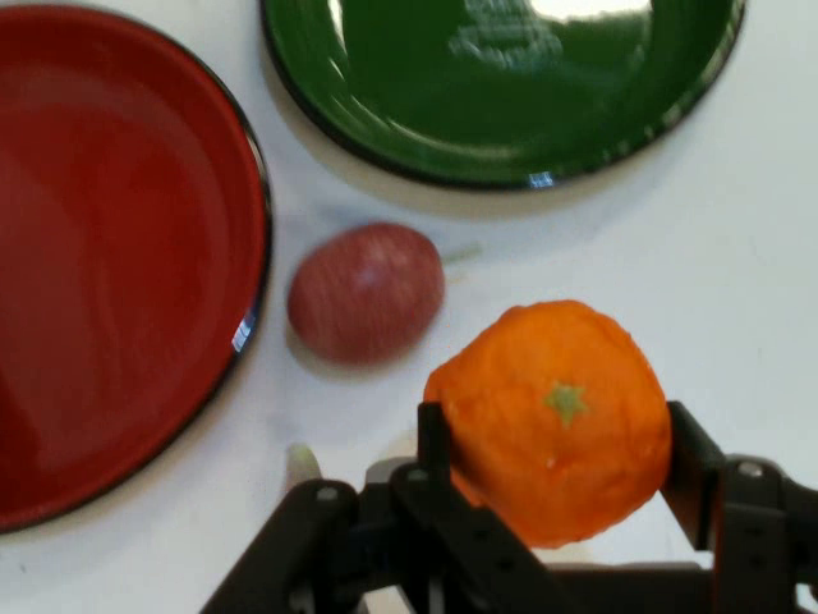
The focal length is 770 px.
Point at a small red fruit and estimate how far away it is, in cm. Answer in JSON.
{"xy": [366, 292], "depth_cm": 31.0}
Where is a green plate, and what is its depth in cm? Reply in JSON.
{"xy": [513, 115], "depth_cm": 37.6}
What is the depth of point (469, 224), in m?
0.364
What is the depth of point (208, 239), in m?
0.357
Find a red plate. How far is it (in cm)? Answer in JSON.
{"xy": [102, 257], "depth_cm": 36.1}
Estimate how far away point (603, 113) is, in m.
0.372
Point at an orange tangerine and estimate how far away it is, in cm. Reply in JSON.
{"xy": [552, 415], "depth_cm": 15.5}
